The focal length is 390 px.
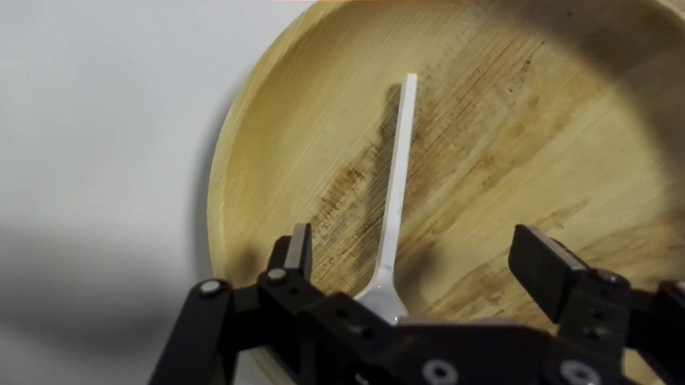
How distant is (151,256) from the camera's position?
0.786ft

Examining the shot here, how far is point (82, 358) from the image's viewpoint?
25.0cm

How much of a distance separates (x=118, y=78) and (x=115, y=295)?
0.430 feet

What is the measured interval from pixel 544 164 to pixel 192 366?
0.607ft

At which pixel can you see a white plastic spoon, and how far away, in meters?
(395,198), 0.202 meters

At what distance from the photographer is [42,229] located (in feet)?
0.763

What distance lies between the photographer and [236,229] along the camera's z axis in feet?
0.685

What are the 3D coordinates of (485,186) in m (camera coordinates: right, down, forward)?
(0.075, -0.004, 0.207)

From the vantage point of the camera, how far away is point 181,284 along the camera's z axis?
0.801 ft

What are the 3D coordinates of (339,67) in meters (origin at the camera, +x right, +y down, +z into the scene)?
(-0.002, -0.065, 0.200)

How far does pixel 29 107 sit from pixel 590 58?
291mm

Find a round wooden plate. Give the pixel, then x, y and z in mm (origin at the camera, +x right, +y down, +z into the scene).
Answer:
(534, 176), at (98, -9, 202)

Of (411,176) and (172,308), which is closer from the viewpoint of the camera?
(411,176)

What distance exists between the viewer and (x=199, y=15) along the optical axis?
216 mm

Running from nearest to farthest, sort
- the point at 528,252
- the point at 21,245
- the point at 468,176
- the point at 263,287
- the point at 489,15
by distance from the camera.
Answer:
the point at 263,287 < the point at 528,252 < the point at 489,15 < the point at 468,176 < the point at 21,245

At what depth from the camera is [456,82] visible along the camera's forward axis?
19.6 centimetres

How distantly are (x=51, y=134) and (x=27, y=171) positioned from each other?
0.027 meters

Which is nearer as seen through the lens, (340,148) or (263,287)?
(263,287)

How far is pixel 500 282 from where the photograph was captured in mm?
214
